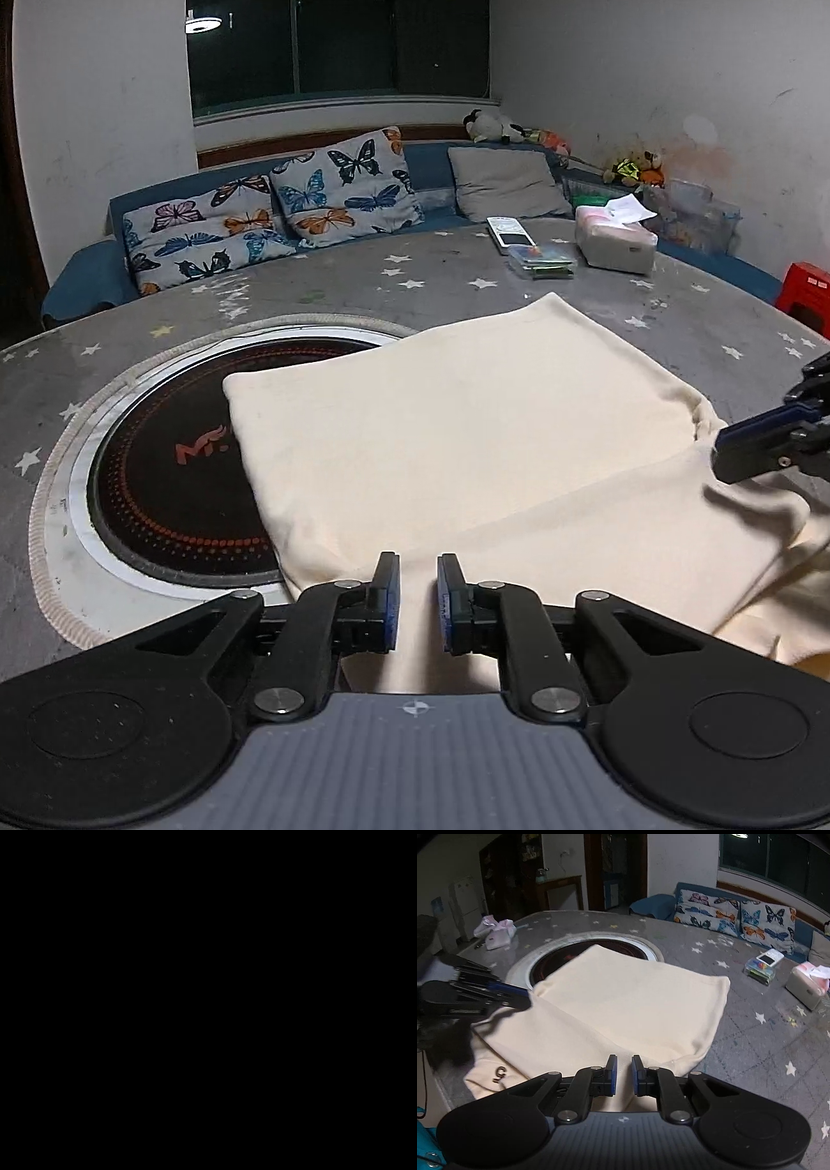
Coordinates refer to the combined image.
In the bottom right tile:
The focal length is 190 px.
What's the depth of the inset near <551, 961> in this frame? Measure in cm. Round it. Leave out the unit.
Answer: 38
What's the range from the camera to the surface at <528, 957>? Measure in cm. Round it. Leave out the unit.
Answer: 40
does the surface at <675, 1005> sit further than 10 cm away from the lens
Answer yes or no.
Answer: yes
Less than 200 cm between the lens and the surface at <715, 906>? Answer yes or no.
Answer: yes
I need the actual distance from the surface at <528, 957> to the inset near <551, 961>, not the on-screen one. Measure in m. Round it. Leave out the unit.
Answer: 0.07
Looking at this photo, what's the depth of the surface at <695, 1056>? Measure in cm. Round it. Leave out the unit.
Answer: 18
